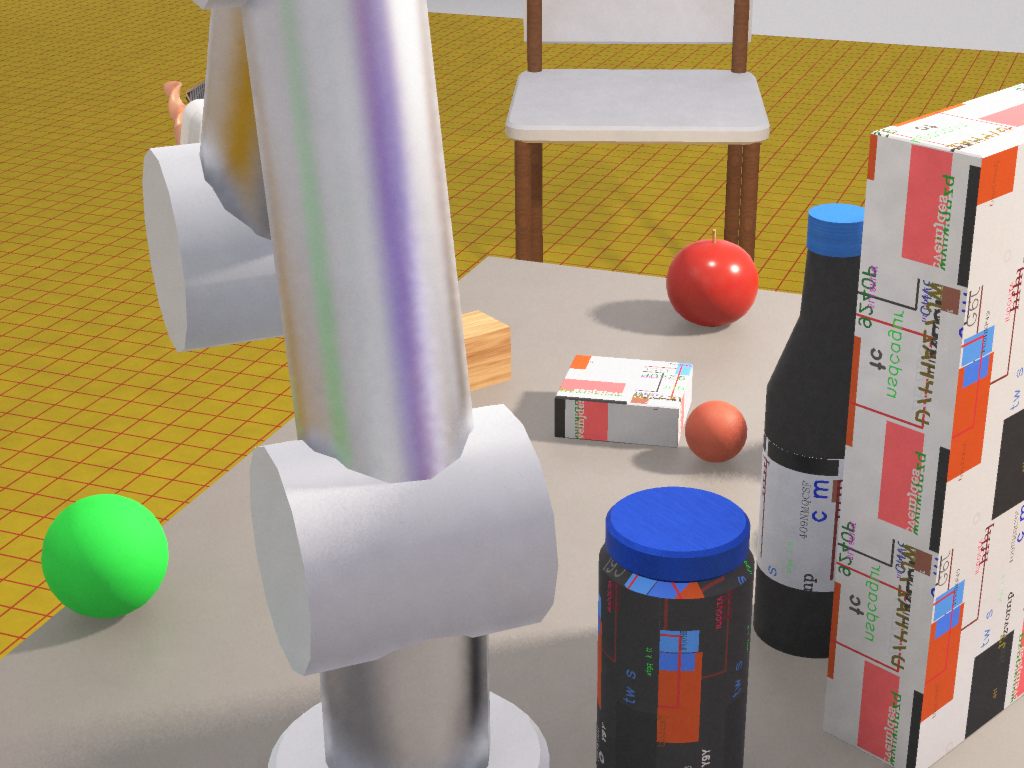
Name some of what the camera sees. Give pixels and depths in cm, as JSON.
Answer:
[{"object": "jar", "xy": [673, 631], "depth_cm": 68.5}, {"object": "ball", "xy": [104, 556], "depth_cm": 85.2}]

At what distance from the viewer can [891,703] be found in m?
0.751

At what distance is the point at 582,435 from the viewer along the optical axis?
1084 millimetres

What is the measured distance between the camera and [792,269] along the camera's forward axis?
3.402m

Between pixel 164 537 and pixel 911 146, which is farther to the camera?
pixel 164 537

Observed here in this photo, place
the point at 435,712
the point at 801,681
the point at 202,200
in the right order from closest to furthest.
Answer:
the point at 435,712 < the point at 202,200 < the point at 801,681

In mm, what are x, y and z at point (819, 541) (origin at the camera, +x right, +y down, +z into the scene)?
(154, 79, 818)

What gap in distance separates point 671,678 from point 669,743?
33 mm

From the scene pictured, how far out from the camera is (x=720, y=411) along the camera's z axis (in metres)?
1.034

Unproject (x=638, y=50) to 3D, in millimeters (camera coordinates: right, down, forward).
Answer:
(410, -1082, 5310)

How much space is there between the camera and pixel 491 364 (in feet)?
3.814

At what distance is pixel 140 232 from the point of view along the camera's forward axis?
3.668m

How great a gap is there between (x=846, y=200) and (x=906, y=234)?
10.626 ft

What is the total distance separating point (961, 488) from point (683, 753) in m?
0.166

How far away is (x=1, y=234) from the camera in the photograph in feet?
12.026

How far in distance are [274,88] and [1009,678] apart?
455 millimetres

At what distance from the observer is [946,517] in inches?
27.60

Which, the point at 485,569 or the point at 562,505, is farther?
the point at 562,505
